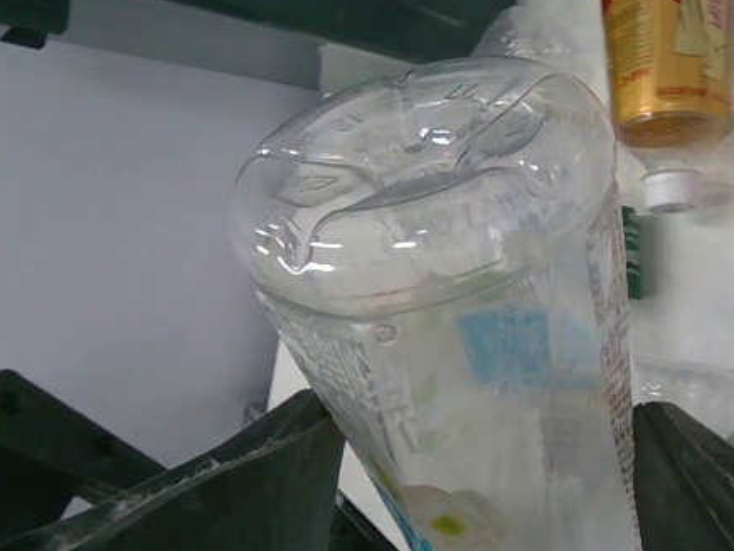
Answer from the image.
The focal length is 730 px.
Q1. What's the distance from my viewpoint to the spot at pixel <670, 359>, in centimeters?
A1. The spot at pixel <670, 359> sits about 40.7 centimeters away.

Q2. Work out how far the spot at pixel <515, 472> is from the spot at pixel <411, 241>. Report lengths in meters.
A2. About 0.047 meters.

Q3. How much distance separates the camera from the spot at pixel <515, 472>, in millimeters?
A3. It's roughly 120 millimeters from the lens.

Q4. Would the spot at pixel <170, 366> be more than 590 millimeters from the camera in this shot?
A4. Yes.

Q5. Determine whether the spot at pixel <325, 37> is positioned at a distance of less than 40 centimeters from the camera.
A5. No.

